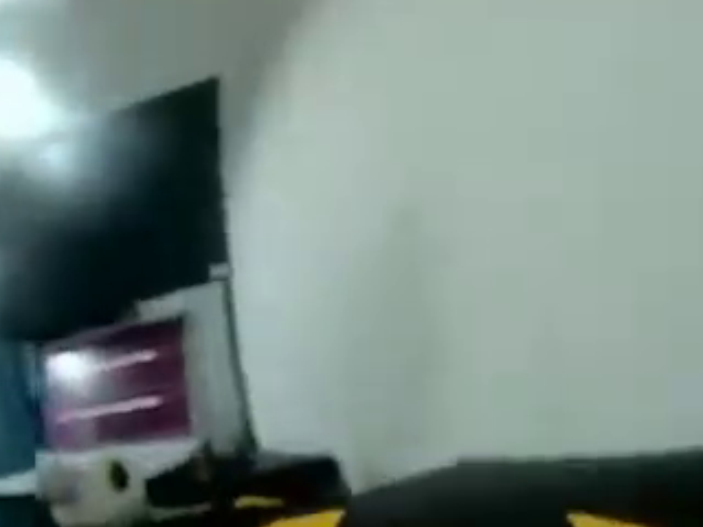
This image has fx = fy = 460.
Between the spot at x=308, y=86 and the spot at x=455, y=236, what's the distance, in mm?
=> 887 millimeters
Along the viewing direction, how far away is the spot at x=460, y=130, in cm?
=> 79.3 centimeters
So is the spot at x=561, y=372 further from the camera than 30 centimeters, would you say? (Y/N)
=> Y
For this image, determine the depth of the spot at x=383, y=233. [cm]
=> 104.3 centimeters
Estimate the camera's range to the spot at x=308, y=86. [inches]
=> 56.8 inches
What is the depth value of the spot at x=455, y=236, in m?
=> 0.816 meters
